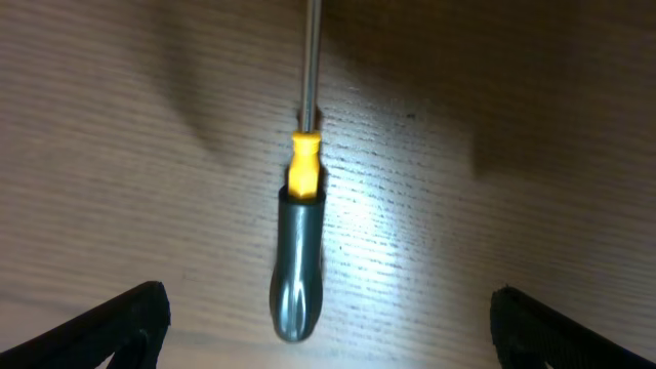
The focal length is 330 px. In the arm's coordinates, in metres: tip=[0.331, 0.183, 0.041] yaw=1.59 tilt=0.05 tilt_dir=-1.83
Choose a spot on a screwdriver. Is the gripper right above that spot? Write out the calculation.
Screwdriver: at (297, 287)
Spot straight below the gripper: (334, 214)
Gap right in the picture ≈ -0.014 m
Gap up in the picture ≈ -0.025 m
Picture right, in the arm's axes = (cos(yaw), sin(yaw)) = (cos(1.59), sin(1.59)) = (-0.019, 1.000)
Picture up, in the arm's axes = (-sin(yaw), cos(yaw)) = (-1.000, -0.019)
Move = gap right · picture right + gap up · picture up = -0.014 · (-0.019, 1.000) + (-0.025) · (-1.000, -0.019) = (0.025, -0.014) m
New position = tip + move = (0.331, 0.183) + (0.025, -0.014) = (0.356, 0.169) m
Length of the move = √(0.025² + (-0.014)²) = 0.029 m
Lined up (within 0.02 m)? 0.029 ≥ 0.02, so no
